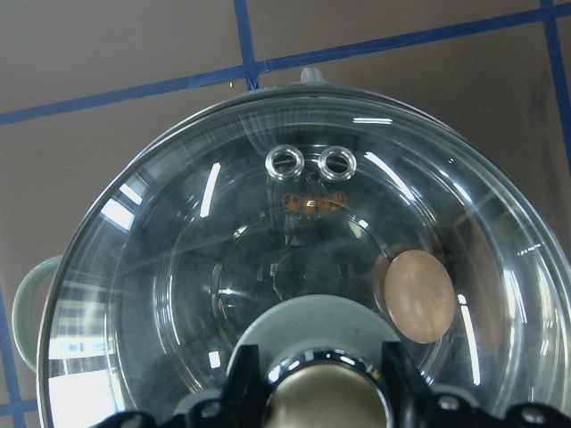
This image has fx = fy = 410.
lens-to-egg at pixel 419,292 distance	9.6 in.
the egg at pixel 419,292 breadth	1.7 in.
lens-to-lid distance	10.1 in.
